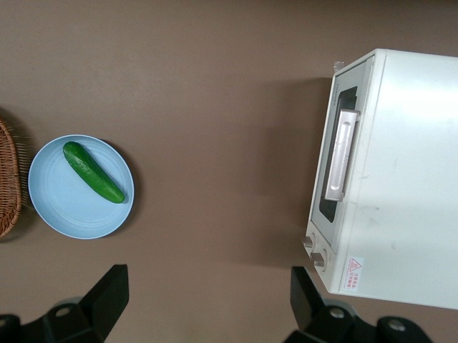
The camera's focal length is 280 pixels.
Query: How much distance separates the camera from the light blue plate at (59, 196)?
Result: ~600 mm
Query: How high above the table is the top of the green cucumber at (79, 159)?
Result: ~46 mm
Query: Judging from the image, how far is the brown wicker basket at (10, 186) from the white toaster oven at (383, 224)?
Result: ~723 mm
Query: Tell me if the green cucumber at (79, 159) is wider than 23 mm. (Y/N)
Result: Y
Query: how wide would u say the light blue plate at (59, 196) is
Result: ~222 mm
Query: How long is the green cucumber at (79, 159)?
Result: ~157 mm
